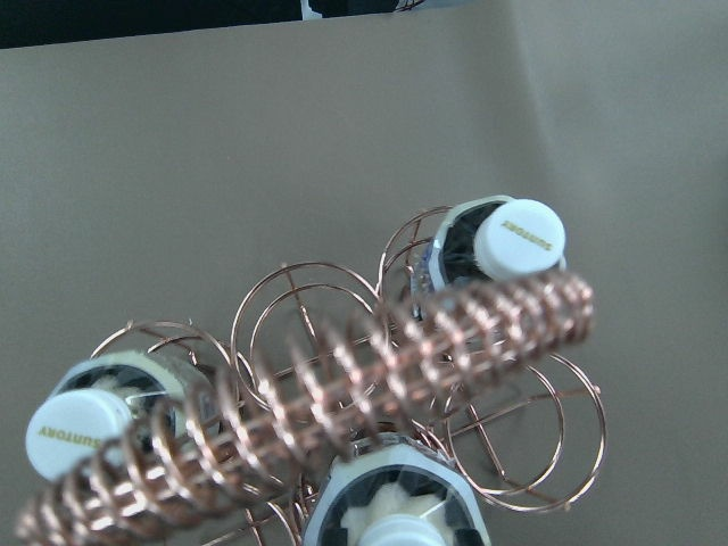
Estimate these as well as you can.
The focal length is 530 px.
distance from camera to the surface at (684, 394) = 36.1 centimetres
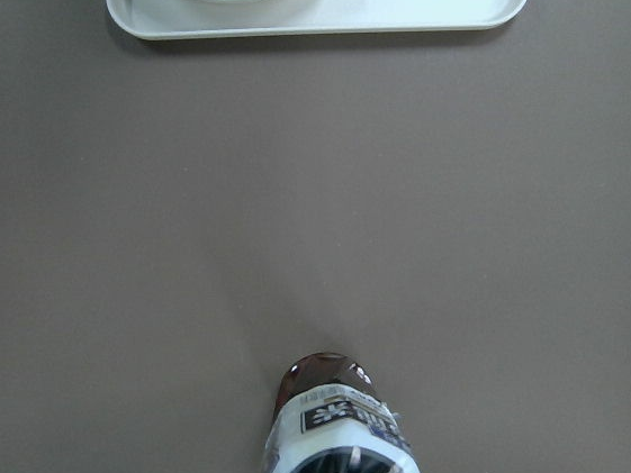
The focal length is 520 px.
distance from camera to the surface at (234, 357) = 36.0 centimetres
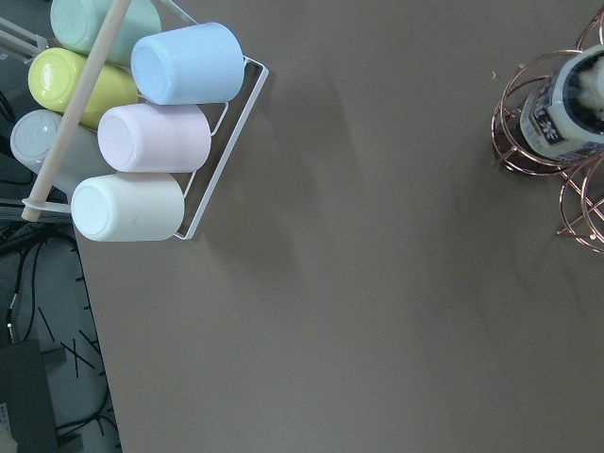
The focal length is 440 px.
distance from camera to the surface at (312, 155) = 50.6 centimetres
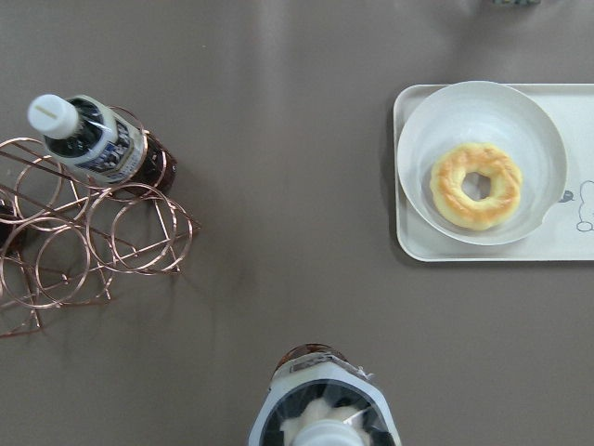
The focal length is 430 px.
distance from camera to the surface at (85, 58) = 56.7 centimetres
